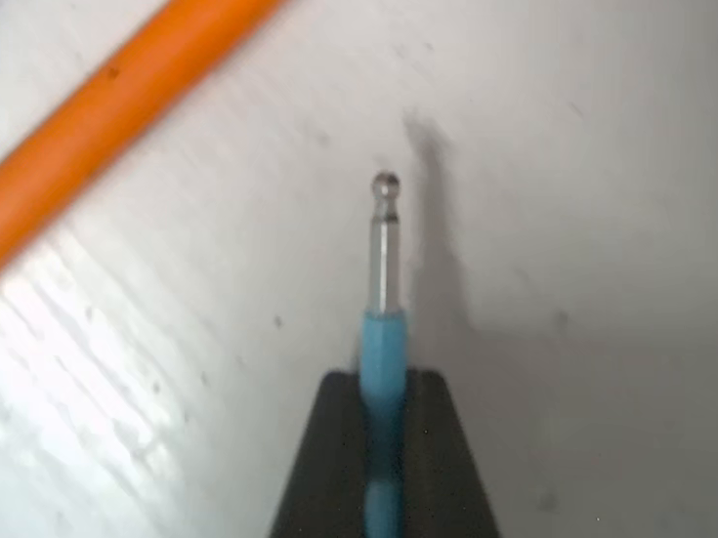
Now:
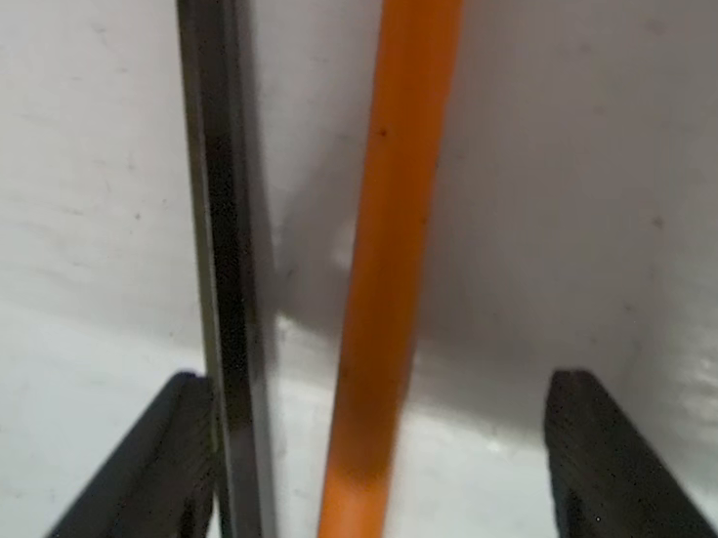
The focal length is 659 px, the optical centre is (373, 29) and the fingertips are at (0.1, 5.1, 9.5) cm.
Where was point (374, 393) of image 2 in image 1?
out of view
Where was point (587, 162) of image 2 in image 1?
[258, 231]
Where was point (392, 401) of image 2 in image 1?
out of view
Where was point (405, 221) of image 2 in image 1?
[77, 164]
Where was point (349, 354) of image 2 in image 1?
out of view
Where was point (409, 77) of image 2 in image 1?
[170, 43]
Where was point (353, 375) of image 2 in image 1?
out of view
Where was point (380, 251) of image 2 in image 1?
[31, 170]
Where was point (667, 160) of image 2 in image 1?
[319, 275]
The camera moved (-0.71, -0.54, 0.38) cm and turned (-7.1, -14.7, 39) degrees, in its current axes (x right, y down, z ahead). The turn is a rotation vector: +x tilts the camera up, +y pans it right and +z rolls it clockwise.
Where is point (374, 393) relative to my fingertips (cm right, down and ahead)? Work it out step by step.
Same point in image 1: out of view, so can't triangulate
Estimated depth ≈ 10.0 cm
Right of the camera ≈ 0.0 cm
Down from the camera ≈ 5.2 cm
From the fingertips = (right, down, depth) - fingertips = (0.0, 5.2, 10.0) - (0.1, 5.1, 9.5) = (-0.1, 0.1, 0.5) cm
If I closed now, would that point be between the fingertips? yes
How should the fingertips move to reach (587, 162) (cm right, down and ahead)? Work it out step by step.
Same point in image 1: (258, 231)
Lens distortion: small, but non-square pixels can throw off triangulation
Estimated depth ≈ 9.7 cm
Right of the camera ≈ 3.2 cm
Down from the camera ≈ 1.8 cm
From the fingertips = (right, down, depth) - fingertips = (3.2, 1.8, 9.7) - (0.1, 5.1, 9.5) = (3.1, -3.3, 0.2) cm
If I closed now, would that point be between the fingertips? no
